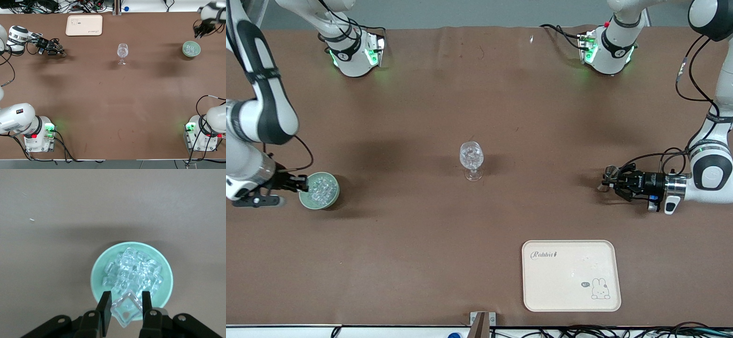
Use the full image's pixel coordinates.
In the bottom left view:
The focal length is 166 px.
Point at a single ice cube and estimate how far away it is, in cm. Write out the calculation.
Position in the image: (126, 308)
Endpoints: (116, 317), (138, 298)
Size in pixels = sqrt((138 - 116)^2 + (317 - 298)^2) = 29 px
True size ≈ 3.2 cm
Distance = focal length * true size / size in pixels = 166 * 3.2 / 29 = 18.3 cm
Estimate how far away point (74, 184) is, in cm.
30.2
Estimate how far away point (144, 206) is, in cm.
30.5
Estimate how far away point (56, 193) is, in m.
0.305
